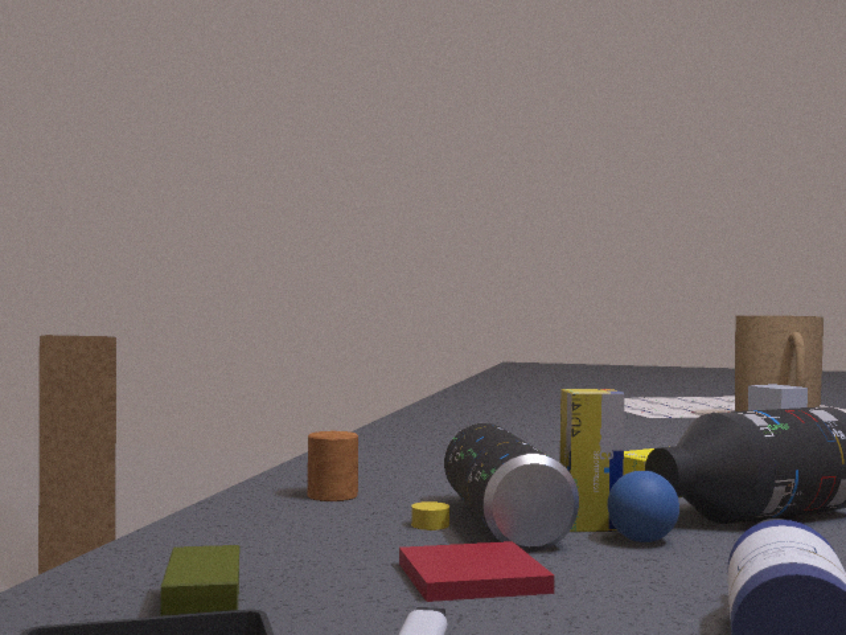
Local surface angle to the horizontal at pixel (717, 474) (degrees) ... 88 degrees
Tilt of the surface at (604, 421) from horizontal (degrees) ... 90 degrees
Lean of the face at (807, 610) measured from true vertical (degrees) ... 0 degrees
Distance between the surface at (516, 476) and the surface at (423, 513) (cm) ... 7.8 centimetres
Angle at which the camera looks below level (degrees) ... 1 degree
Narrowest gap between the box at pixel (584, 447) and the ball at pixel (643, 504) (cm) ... 0.3 centimetres
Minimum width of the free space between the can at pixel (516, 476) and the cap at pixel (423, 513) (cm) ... 1.0 centimetres
